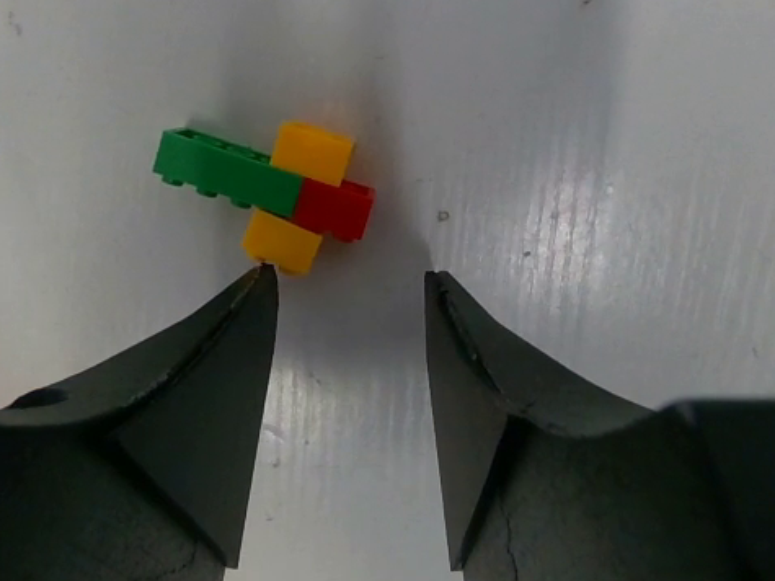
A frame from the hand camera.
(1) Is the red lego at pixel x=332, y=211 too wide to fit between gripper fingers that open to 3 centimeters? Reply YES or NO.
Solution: NO
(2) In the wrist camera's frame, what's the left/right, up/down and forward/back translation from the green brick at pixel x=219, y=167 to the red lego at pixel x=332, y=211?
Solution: right by 2.5 centimeters; down by 1.0 centimeters; back by 0.0 centimeters
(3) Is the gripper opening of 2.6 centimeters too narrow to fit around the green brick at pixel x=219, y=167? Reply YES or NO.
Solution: NO
